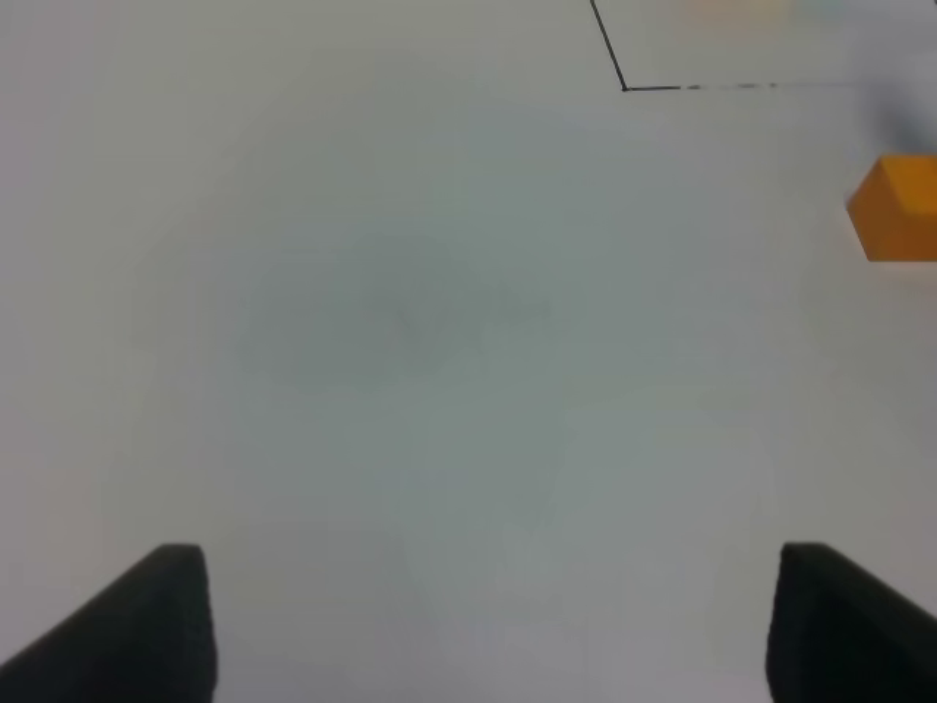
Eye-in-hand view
Query: In this wrist-cam shot, is the orange block right of the fingers? Yes or no?
Result: yes
Query: Quick check: fingertips to the orange block, along the approach axis, how far in cm?
Result: 32.5 cm in the pointing direction.
